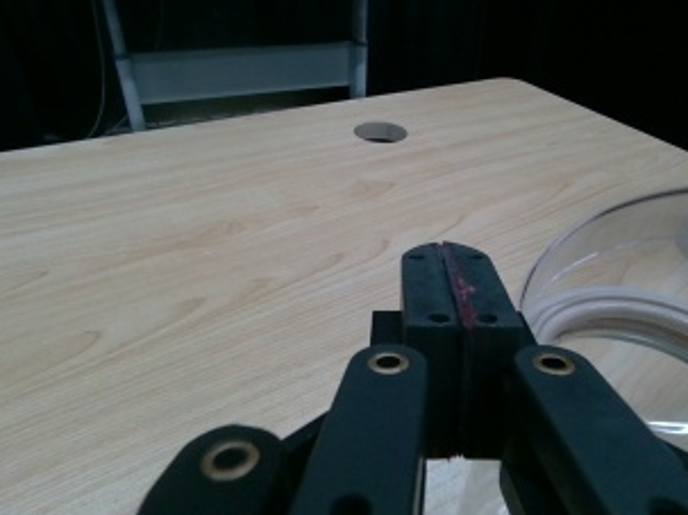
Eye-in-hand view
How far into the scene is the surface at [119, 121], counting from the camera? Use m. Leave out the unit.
1.625
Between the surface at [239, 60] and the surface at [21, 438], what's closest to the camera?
surface at [21, 438]
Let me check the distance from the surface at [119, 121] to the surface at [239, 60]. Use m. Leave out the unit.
0.428
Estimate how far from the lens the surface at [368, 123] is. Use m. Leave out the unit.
0.468
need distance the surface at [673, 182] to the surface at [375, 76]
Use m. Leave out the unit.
1.592
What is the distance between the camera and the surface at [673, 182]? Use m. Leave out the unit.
0.389
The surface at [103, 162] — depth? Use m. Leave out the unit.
0.393
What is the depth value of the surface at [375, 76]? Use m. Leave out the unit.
1.848
